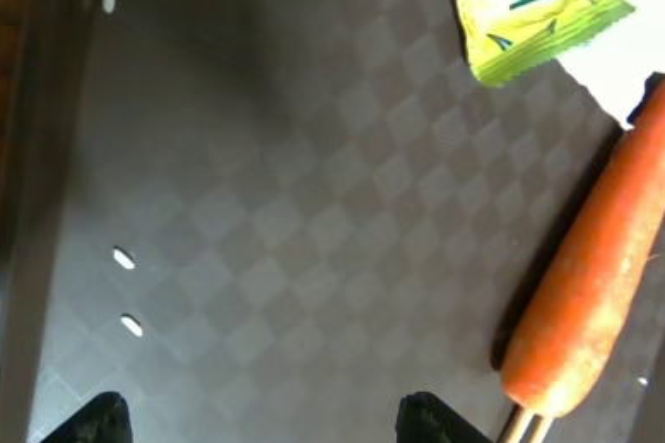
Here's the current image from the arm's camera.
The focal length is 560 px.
### Dragging the carrot to the left in the image: toward the centre or away from the centre?
A: toward the centre
B: away from the centre
A

### For the longest reach from an image edge to the green-yellow foil wrapper, should the arm enter from the right or left edge?
A: right
B: left
B

### A person stands in front of the camera, facing it. Which of their hands, left or right, is nearer to the green-yellow foil wrapper?
A: left
B: right
A

### If a tool sits on the right side of the carrot in the camera's view and pushes it sideways, will the carrot move away from the gripper?
A: no
B: yes
A

